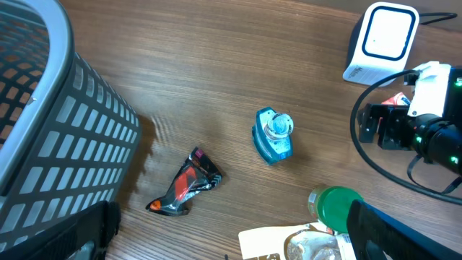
Looking from the bottom of the picture upward, is the small blue bottle at pixel (273, 127) seen earlier than the green-lidded jar? no
If the gripper must move toward the small blue bottle at pixel (273, 127), should it shift left or right in this view? right
If something struck the green-lidded jar on its right as seen in the photo, would the green-lidded jar move toward the middle or the edge of the frame? the middle
